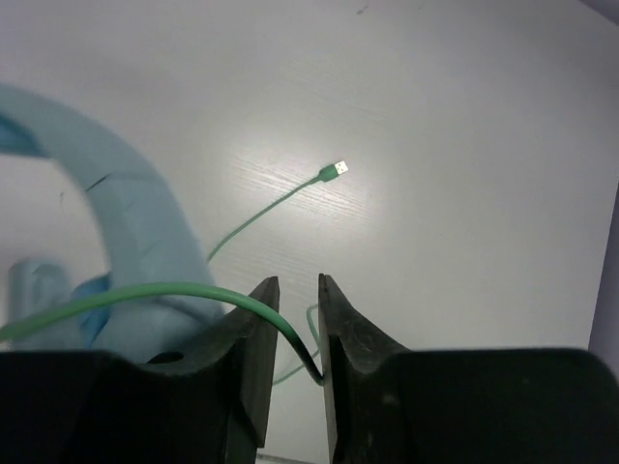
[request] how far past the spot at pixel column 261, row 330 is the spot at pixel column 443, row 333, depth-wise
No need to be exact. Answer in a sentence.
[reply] In this image, the spot at pixel column 443, row 333 is behind the spot at pixel column 261, row 330 by roughly 34 centimetres.
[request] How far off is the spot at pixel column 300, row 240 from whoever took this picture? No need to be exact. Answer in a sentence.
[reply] Relative to the camera, the spot at pixel column 300, row 240 sits at a depth of 41 centimetres.
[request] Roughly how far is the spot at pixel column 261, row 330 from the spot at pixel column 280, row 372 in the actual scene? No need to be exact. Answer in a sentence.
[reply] In the real scene, the spot at pixel column 261, row 330 and the spot at pixel column 280, row 372 are separated by 30 centimetres, point to point.
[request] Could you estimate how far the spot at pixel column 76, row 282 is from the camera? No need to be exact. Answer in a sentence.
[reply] From the lens, the spot at pixel column 76, row 282 is about 35 centimetres away.
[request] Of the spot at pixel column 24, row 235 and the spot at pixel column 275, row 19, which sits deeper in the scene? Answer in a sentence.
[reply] From the camera's viewpoint, the farther of the spot at pixel column 24, row 235 and the spot at pixel column 275, row 19 is the spot at pixel column 275, row 19.
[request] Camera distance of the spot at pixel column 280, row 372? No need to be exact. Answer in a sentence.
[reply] By my estimate, the spot at pixel column 280, row 372 is 40 centimetres from the camera.
